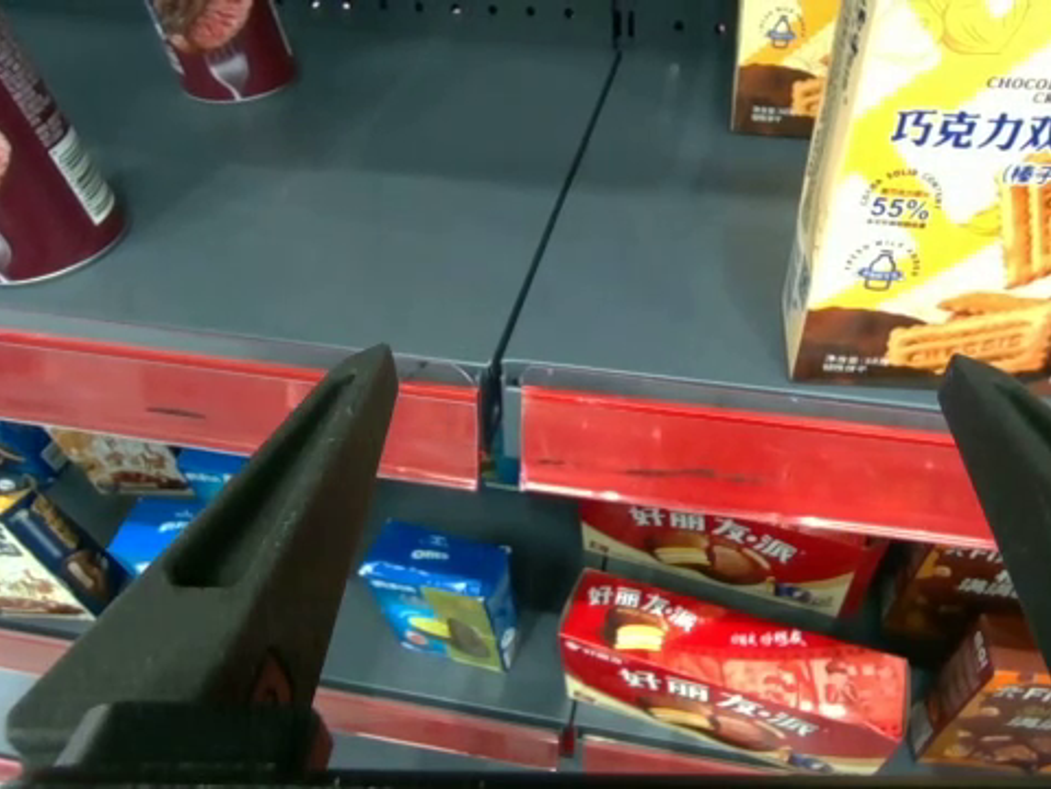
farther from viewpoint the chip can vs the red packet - The red packet
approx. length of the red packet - 24.3 centimeters
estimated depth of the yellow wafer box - 19.4 centimeters
